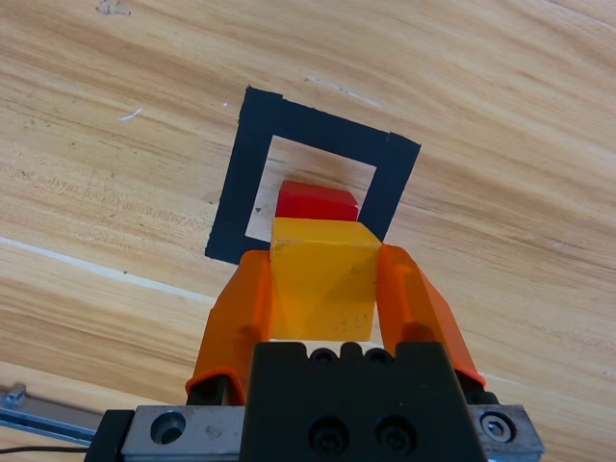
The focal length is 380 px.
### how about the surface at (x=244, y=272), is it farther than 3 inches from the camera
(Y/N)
Y

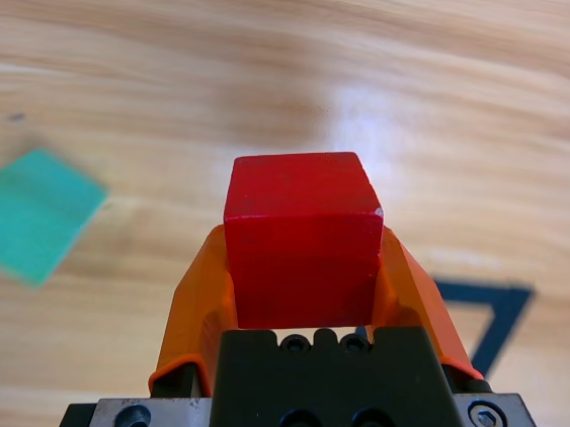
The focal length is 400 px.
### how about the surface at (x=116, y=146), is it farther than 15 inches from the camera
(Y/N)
N

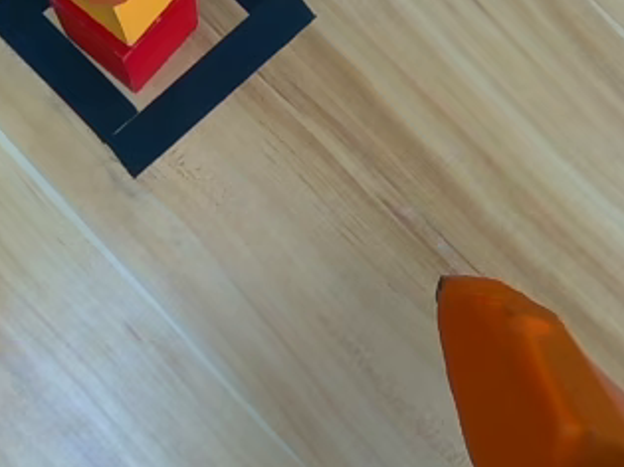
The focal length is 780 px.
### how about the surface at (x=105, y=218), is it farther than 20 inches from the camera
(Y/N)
N

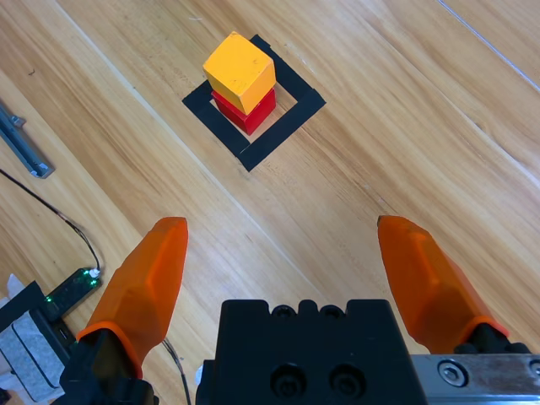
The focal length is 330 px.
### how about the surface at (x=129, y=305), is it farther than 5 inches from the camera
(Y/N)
N

